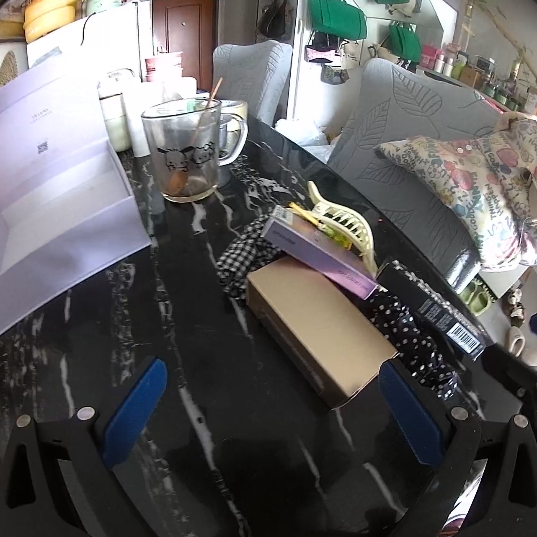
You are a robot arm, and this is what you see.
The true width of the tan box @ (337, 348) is 52 mm.
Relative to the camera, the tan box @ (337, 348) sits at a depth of 138 mm.
